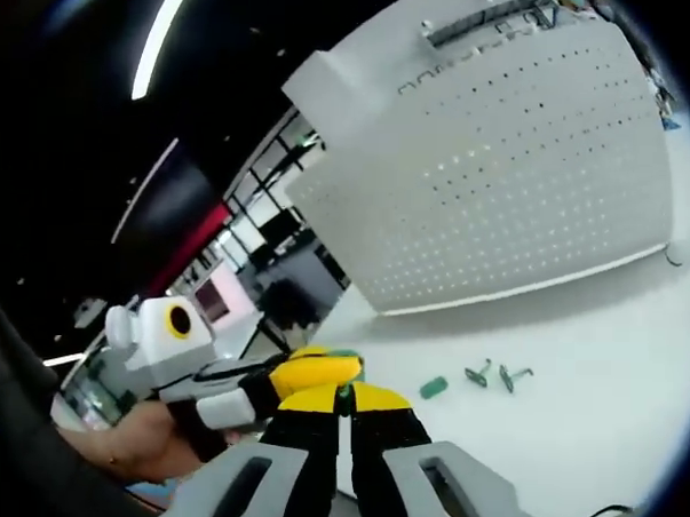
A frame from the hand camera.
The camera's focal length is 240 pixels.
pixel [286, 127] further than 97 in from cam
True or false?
true

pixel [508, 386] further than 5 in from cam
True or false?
true

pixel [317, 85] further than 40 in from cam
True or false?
true

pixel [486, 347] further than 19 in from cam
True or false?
false

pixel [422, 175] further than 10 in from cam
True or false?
true

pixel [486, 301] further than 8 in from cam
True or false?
true

